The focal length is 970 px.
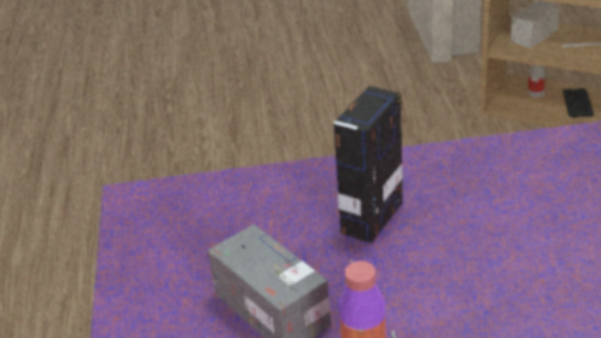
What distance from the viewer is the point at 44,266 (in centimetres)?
240.4

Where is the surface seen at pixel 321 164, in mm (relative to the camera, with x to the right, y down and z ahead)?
(30, -7, 1360)

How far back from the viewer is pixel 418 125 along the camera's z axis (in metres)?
2.78

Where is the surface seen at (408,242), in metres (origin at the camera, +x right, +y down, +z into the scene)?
(0.134, 0.091, 1.213)

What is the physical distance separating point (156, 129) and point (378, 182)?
1762 mm

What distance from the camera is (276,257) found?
1.10 metres

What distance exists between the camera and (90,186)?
8.727 feet

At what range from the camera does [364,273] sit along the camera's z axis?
3.163 feet

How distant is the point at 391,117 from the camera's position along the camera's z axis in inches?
46.00

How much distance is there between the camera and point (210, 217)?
1.28 m

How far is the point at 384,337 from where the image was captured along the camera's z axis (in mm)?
1007

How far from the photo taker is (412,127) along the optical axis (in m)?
2.77

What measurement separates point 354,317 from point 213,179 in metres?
0.43

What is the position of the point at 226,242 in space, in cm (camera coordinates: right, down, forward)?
(-8.6, 8.5, 112.9)
